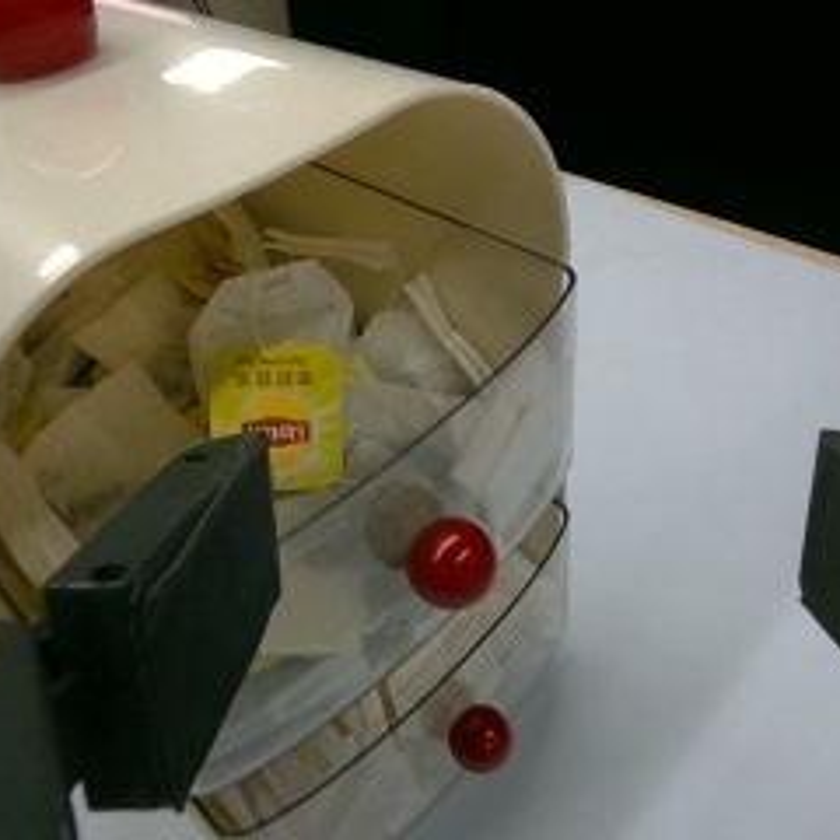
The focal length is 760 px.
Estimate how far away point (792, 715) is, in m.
0.257
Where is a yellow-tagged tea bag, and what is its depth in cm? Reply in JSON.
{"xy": [274, 411], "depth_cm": 17.3}
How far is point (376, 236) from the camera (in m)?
0.194
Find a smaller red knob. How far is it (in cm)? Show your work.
Pixel: (481, 740)
Endpoints: (481, 705), (481, 771)
Size in pixels = 771 - 705 = 66 px
Real size: about 1.7 cm
Depth = focal length * real size / size in pixels = 760 * 1.7 / 66 = 19.6 cm
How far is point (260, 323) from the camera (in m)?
0.182
